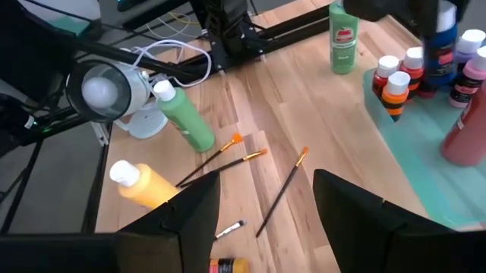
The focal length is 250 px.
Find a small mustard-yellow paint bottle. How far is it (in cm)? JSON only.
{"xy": [144, 186], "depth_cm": 31.8}
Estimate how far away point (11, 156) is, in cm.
218.8
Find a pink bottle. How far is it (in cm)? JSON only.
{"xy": [469, 80], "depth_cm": 35.2}
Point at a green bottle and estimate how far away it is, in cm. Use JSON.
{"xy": [176, 106], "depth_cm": 38.9}
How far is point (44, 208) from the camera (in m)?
1.693
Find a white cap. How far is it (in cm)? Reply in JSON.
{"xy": [124, 171], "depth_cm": 30.4}
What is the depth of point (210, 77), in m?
0.621
